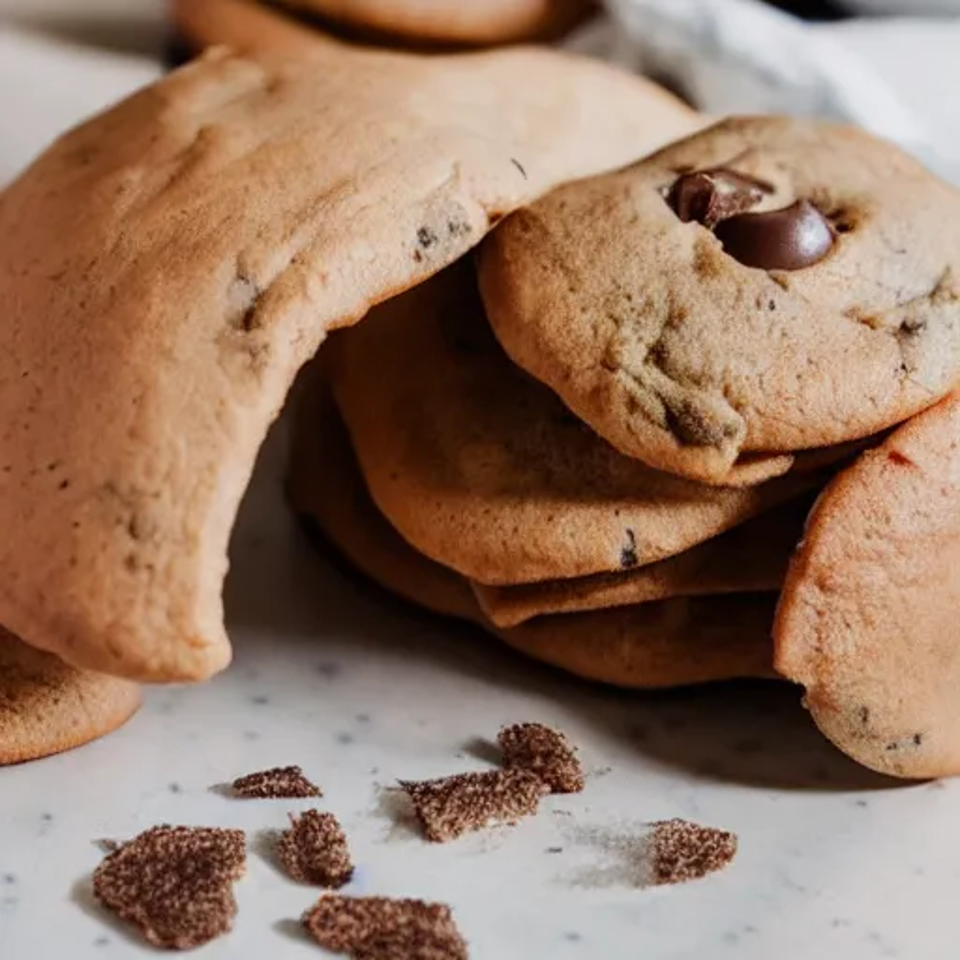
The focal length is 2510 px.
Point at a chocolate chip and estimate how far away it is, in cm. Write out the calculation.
Position in the image: (779, 237)
Edges: (719, 239), (833, 235)
Size in the image = √((833 - 719)² + (239 - 235)²) = 114 px
True size ≈ 1.6 cm
Distance from the camera = focal length × true size / size in the image = 2510 × 1.6 / 114 = 35.2 cm
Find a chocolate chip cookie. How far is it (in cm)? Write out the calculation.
Position in the image: (544, 640)
Edges: (293, 490), (765, 677)
Size in the image = √((765 - 293)² + (677 - 490)²) = 508 px
True size ≈ 7.5 cm
Distance from the camera = focal length × true size / size in the image = 2510 × 7.5 / 508 = 37.1 cm
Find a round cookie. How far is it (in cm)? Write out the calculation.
Position in the image: (507, 454)
Edges: (327, 357), (687, 548)
Size in the image = √((687 - 327)² + (548 - 357)²) = 408 px
True size ≈ 5.9 cm
Distance from the camera = focal length × true size / size in the image = 2510 × 5.9 / 408 = 36.3 cm
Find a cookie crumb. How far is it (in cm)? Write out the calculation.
Position in the image: (175, 884)
Edges: (96, 895), (242, 874)
Size in the image = √((242 - 96)² + (895 - 874)²) = 148 px
True size ≈ 1.9 cm
Distance from the camera = focal length × true size / size in the image = 2510 × 1.9 / 148 = 32.2 cm
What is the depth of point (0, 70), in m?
0.468
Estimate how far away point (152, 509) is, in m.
0.314
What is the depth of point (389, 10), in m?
0.452
